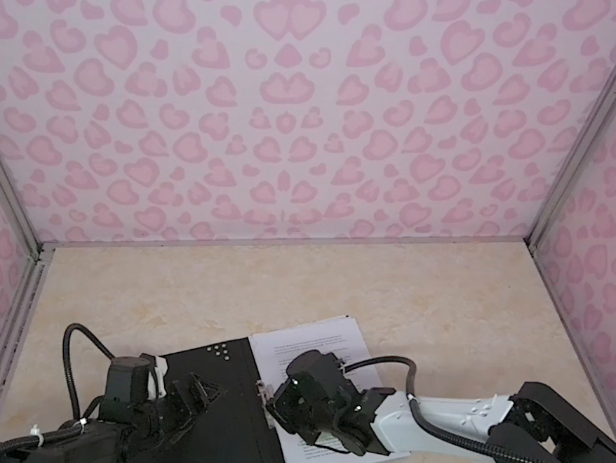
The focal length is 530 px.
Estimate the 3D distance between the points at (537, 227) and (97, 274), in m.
1.021
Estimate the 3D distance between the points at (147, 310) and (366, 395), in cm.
56.4
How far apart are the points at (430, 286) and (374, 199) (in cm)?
22.9
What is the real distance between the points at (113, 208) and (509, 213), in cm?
91.3
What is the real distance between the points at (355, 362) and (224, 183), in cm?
50.3
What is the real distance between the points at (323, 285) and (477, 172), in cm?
40.9
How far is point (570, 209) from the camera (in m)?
1.145
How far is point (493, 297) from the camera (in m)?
1.151
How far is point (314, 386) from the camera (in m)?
0.726
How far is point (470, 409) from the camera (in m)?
0.557
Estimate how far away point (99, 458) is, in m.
0.632
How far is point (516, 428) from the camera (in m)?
0.493
